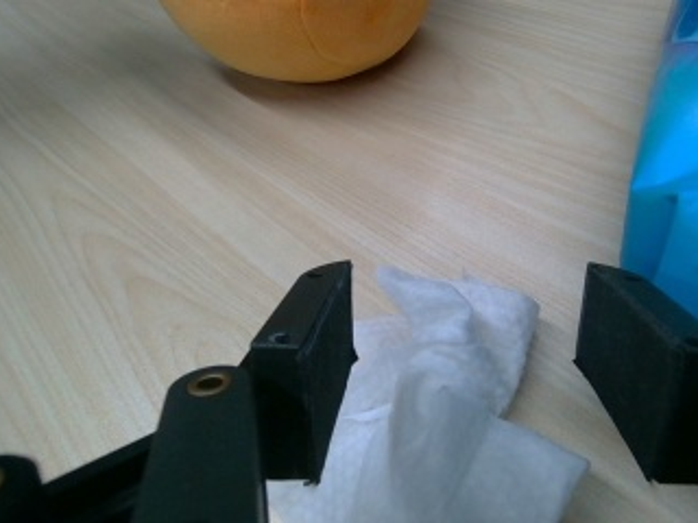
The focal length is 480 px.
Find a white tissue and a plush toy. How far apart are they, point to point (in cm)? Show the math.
White tissue: at (432, 463), depth ≈ 11.5 cm
Plush toy: at (293, 40), depth ≈ 20.2 cm
Offset across the image ≈ 15.5 cm
Depth offset = 20.2 − 11.5 = 8.7 cm
Total distance = √(offset across the image² + depth offset²) = √(15.5² + 8.7²) = 17.8 cm
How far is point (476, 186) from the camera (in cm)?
19.3
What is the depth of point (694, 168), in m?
0.109
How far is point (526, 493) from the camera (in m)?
0.107
